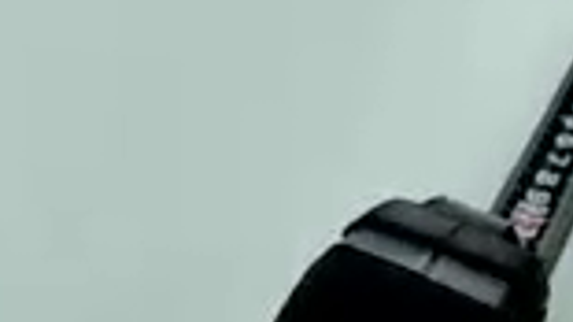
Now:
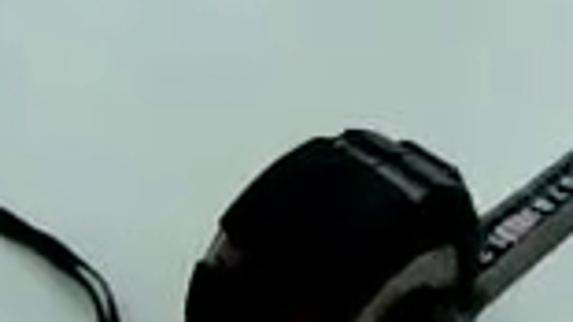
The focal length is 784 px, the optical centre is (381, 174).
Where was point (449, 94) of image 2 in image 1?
[381, 54]
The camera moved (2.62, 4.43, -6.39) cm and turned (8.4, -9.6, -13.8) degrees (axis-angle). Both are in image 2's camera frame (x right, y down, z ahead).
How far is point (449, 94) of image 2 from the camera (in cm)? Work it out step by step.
In image 1: (381, 54)
Lens distortion: small
Without the rotation = (381, 54) rotated by (-8.4, 9.6, 13.8) degrees = (527, 187)
Disparity in y = 187 - 94 = 93 px
Pixels from centre = 187 - 174 = 13 px
Depth = (focal length * move down - pixels from centre * move ahead) / disparity = (784 * 4.43 - 13 * (-6.39)) / 93 = (3473.12 - (-83.07)) / 93 = 3556.19 / 93 = 38.2 cm
